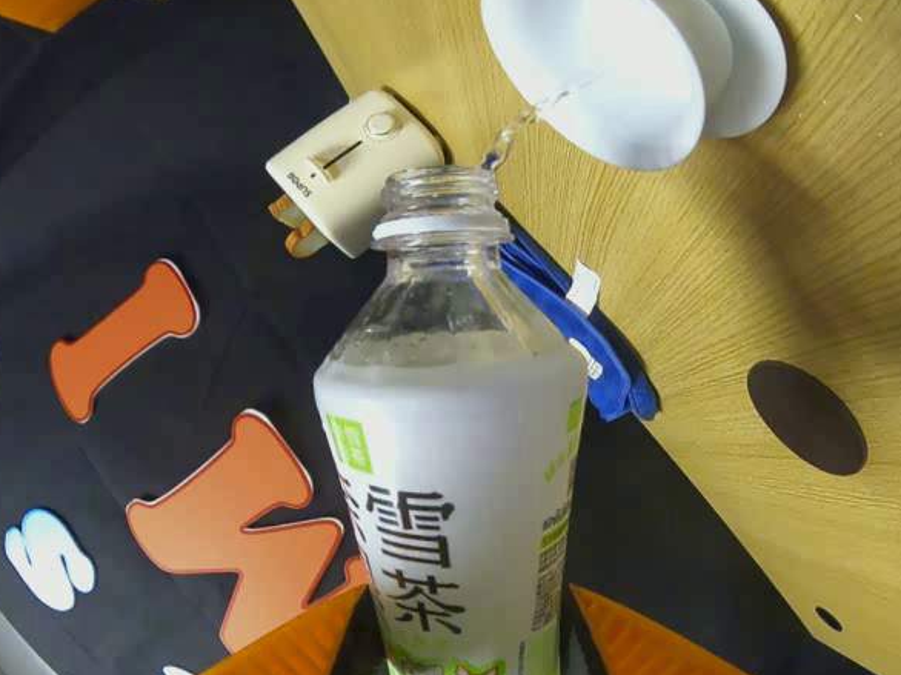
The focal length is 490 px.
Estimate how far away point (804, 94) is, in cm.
9.6
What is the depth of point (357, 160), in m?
0.391
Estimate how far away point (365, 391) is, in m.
0.082
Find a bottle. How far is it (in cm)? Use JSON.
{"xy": [451, 375], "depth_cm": 8.1}
